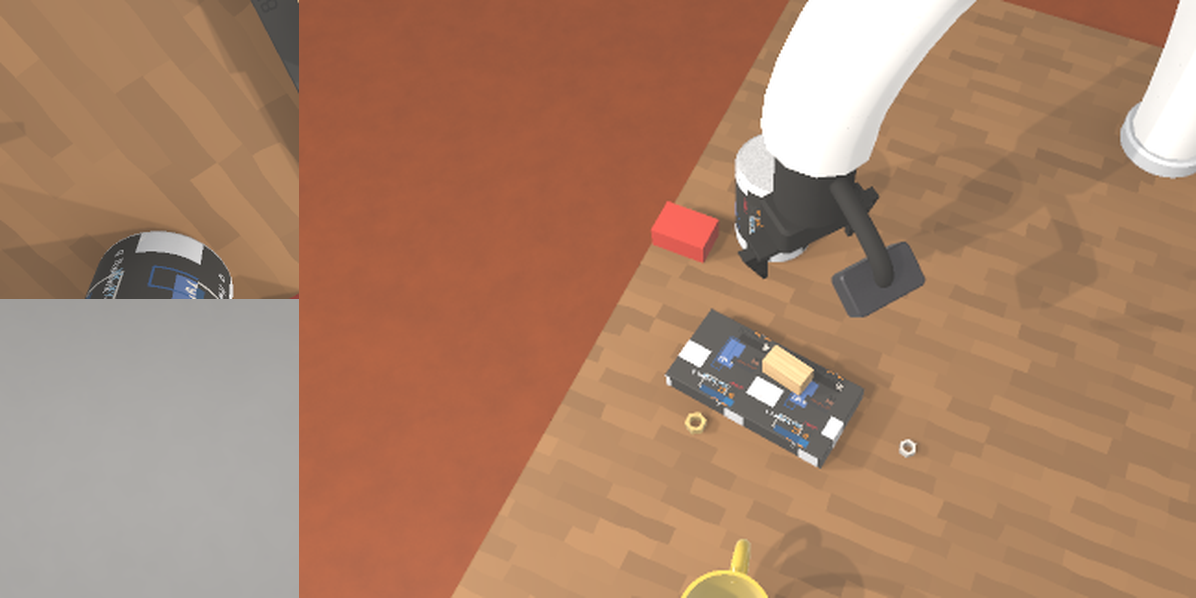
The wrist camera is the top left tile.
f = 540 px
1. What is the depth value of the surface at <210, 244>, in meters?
Around 0.279 m.
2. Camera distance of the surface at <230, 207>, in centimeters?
Depth: 26.6 cm.
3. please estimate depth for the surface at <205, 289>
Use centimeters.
About 24.8 cm from the camera.
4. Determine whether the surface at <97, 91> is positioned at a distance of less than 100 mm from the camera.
nope
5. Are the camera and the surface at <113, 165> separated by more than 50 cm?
nope
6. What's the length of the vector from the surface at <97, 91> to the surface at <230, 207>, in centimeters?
The distance is about 8.4 cm.
